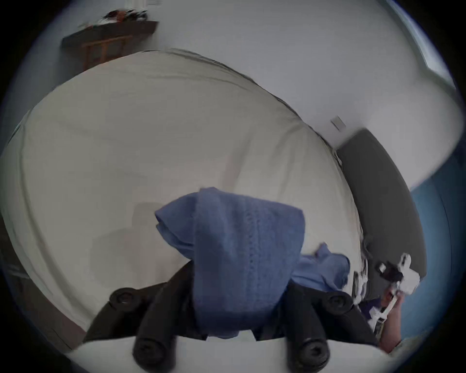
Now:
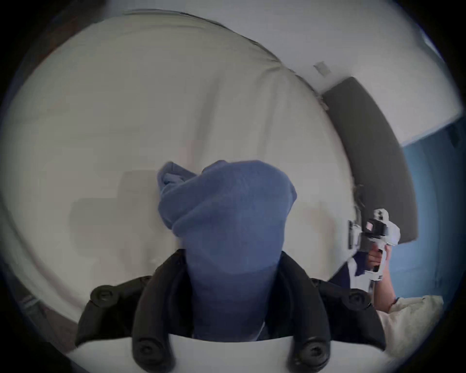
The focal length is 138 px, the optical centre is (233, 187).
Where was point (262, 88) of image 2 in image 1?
[281, 147]
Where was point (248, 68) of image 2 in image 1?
[270, 126]
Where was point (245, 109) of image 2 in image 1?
[264, 168]
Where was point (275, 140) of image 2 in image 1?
[287, 198]
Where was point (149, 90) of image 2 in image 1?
[186, 140]
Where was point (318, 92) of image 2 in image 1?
[333, 148]
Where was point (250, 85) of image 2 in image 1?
[270, 144]
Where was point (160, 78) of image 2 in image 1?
[195, 130]
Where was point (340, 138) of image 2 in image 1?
[353, 191]
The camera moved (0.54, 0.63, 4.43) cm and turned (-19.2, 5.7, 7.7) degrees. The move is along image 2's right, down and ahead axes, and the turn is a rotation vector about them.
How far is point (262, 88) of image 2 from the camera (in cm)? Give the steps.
In image 1: (281, 147)
Lens distortion: too large to triangulate
Estimated depth ≈ 40.4 cm
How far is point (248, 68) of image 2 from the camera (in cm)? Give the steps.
In image 1: (270, 126)
Lens distortion: too large to triangulate
Estimated depth ≈ 41.4 cm
